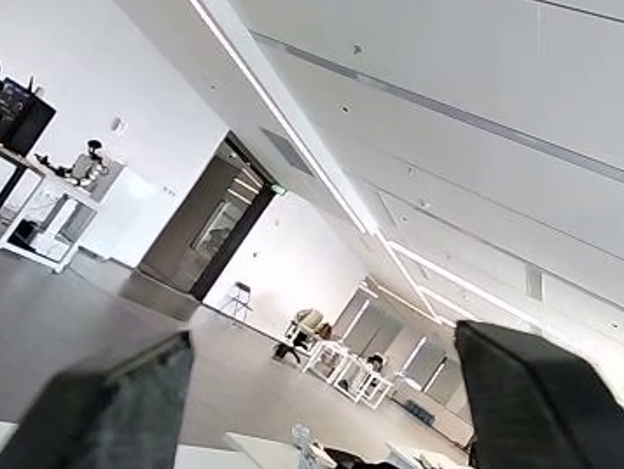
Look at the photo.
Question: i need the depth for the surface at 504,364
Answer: I'd estimate 3 inches.

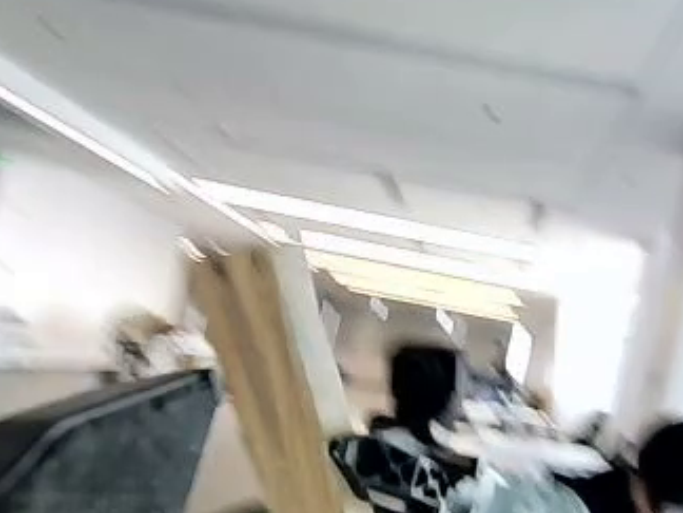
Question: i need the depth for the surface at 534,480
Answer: I'd estimate 15 inches.

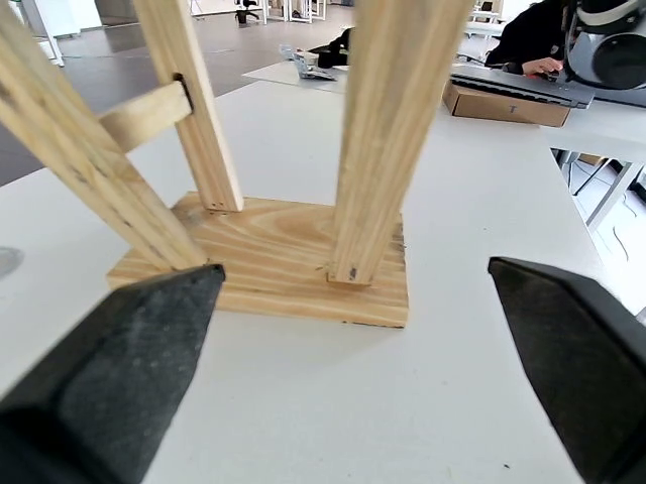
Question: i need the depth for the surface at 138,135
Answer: I'd estimate 7 inches.

